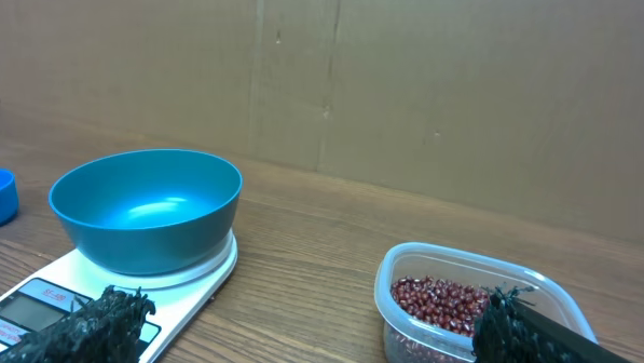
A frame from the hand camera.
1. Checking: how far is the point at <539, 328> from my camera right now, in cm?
I'd say 7.4 cm.
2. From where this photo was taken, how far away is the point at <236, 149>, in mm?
About 688 mm.
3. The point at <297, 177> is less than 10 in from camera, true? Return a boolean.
False
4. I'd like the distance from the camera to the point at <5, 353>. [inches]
2.3 in from the camera.
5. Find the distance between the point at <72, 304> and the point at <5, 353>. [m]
approx 0.286 m
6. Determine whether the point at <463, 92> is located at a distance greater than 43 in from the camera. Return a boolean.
False
